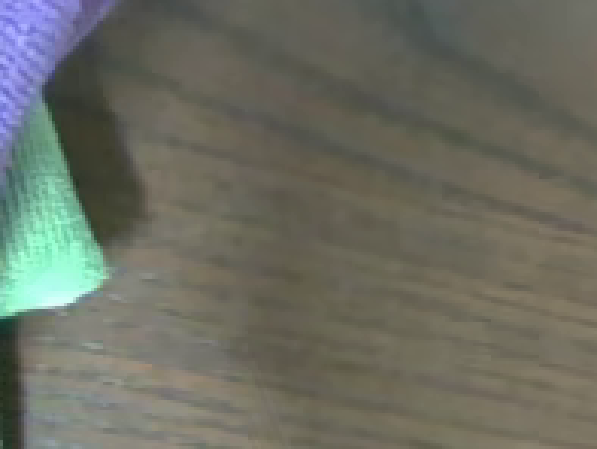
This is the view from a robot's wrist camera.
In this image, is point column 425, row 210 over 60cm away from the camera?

No.

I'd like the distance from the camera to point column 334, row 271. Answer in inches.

About 9.3in.

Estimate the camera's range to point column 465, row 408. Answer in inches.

About 9.2in.

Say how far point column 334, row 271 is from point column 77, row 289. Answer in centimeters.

About 6.2cm.

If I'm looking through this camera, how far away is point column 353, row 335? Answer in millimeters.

About 234mm.

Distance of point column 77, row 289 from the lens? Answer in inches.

About 7.9in.

